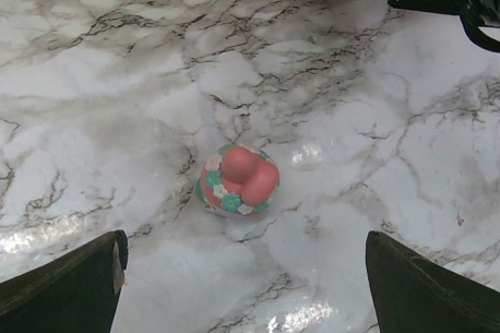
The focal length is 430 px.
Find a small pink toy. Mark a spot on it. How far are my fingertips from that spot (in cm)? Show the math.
Where the fingertips would meet: pixel (244, 243), depth ≈ 14.9 cm
Small pink toy: pixel (239, 181), depth ≈ 22.1 cm
Forward = object depth - fingertip depth = 22.1 - 14.9 = 7.2 cm
Right of the fingertips ≈ -0.5 cm
Down from the fingertips ≈ -2.3 cm
Distance = √(forward² + right² + down²) = √(7.2² + (-0.5)² + (-2.3)²) = 7.6 cm
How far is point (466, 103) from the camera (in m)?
0.363
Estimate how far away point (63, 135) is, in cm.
25.1
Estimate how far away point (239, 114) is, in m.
0.291
